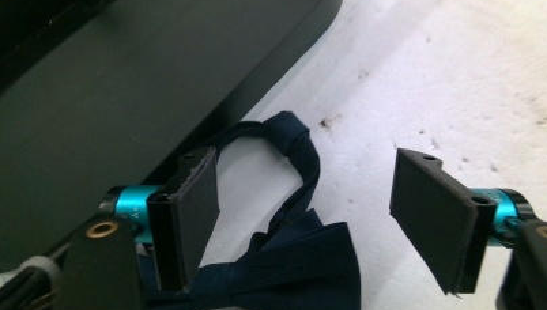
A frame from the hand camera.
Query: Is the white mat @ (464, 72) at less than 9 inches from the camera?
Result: Yes
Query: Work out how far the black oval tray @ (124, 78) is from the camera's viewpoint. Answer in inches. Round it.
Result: 7 inches
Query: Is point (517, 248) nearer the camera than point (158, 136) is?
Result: Yes
